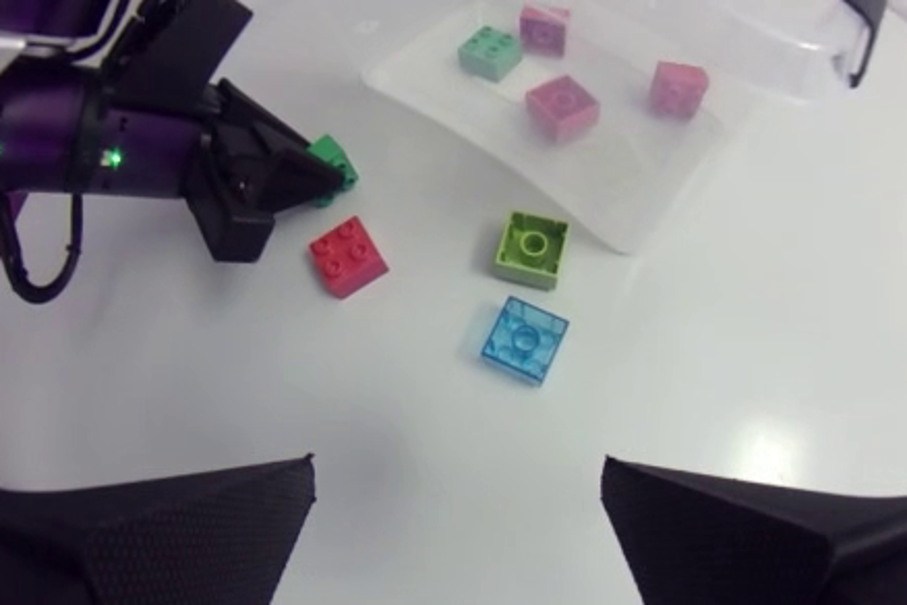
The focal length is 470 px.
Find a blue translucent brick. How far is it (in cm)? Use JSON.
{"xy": [527, 338], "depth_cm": 22.0}
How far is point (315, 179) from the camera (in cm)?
22.8
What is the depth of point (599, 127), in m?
0.264
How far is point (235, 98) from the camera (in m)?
0.201
